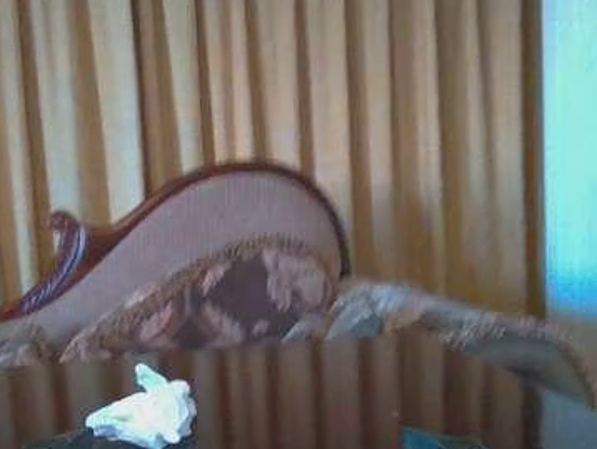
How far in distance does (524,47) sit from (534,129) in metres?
0.313

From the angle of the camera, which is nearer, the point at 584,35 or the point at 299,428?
the point at 299,428

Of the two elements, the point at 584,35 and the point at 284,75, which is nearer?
the point at 584,35

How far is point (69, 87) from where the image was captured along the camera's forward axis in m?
2.273

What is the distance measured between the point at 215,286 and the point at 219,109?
3.412 ft

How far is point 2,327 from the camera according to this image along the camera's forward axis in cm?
168.4

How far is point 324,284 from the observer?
1.670 meters

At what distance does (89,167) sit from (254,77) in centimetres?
69.4

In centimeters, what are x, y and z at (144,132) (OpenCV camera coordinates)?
(-55.1, -32.6, 231.6)

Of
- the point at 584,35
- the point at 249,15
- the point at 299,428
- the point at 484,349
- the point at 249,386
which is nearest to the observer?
the point at 299,428

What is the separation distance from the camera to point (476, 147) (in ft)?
8.852

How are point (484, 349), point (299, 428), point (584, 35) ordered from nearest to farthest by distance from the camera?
point (299, 428)
point (484, 349)
point (584, 35)

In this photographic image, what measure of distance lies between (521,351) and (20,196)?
179.2cm

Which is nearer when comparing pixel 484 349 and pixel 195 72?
pixel 484 349

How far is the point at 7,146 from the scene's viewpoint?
222.9 centimetres

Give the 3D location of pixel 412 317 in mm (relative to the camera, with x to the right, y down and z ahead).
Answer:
(222, 186, 1309)

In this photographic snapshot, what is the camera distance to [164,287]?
1.594 metres

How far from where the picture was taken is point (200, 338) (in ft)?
5.111

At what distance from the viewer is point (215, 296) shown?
1590 mm

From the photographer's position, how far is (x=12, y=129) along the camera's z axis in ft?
7.317

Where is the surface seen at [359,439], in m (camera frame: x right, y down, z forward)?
(0.040, 0.142, 0.427)

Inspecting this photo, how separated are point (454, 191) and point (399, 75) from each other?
49.5cm

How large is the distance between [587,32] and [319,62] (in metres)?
0.904
